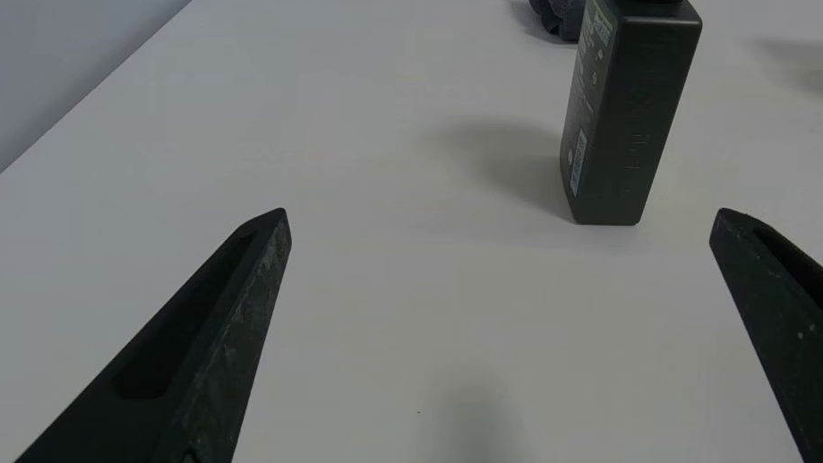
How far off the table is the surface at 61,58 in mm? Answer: 23
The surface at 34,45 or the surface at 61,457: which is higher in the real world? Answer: surface at 61,457
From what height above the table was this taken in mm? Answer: 177
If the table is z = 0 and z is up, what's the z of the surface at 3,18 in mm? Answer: 59
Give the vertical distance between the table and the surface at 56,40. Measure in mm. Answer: 34
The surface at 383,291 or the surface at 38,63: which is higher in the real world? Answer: surface at 38,63
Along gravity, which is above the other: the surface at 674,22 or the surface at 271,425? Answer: surface at 674,22
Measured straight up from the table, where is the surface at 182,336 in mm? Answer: 109
